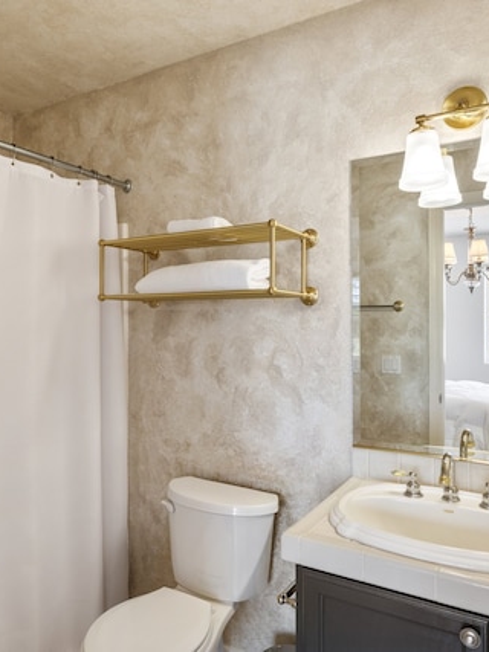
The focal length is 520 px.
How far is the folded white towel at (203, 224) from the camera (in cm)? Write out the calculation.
Opposite edges: (166, 227), (228, 221)
True span: about 21.4 cm
Span in pixels = sqrt((228 - 166)^2 + (227 - 221)^2) = 62 px
Distance = focal length * true span / span in pixels = 520 * 21.4 / 62 = 179.5 cm
